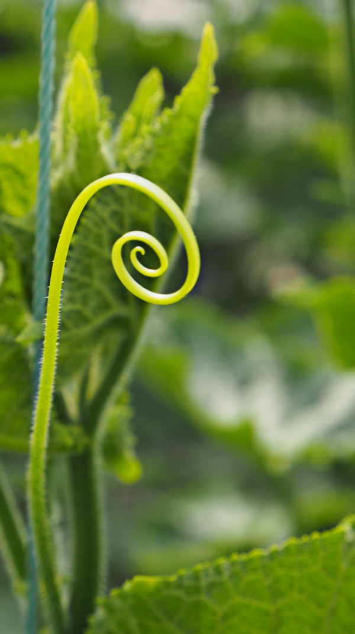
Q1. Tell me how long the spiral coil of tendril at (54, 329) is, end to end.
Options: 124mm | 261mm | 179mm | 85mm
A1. 85mm

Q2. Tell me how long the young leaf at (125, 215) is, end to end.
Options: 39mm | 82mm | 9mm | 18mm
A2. 82mm

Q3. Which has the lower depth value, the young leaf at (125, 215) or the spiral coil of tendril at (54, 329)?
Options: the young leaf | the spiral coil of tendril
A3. the spiral coil of tendril

